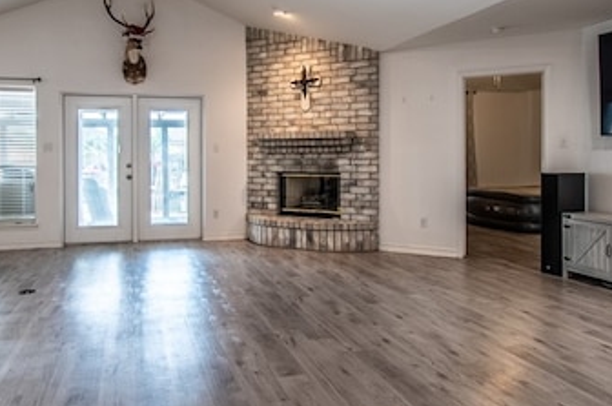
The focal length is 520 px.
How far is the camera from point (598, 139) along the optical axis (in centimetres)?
541

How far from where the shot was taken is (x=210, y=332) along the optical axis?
11.5 feet

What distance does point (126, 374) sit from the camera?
9.22 ft

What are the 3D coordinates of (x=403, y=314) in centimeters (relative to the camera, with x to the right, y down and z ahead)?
(72, 82, 398)

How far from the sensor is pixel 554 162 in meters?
5.75

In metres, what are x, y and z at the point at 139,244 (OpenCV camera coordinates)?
(-2.25, 0.55, 6.80)

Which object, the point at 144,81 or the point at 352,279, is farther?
the point at 144,81

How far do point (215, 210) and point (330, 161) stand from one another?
176 centimetres

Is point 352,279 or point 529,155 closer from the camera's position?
point 352,279

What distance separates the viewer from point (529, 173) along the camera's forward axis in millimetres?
9977

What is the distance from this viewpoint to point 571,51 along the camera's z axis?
5559mm

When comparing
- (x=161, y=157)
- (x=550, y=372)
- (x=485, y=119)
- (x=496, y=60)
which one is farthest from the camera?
(x=485, y=119)

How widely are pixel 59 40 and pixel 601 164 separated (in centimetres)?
652

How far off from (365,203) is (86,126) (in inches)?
151

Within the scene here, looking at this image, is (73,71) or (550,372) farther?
(73,71)

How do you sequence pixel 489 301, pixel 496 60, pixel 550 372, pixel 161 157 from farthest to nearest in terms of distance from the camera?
pixel 161 157, pixel 496 60, pixel 489 301, pixel 550 372

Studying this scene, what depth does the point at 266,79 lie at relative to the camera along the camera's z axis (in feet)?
23.3

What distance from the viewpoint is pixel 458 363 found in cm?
305

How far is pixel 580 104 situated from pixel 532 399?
156 inches

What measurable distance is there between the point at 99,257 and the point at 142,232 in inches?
44.8

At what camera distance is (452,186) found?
6.22 metres

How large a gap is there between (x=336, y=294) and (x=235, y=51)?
163 inches

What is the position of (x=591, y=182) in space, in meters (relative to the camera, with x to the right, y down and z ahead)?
(2.89, -0.22, 5.49)
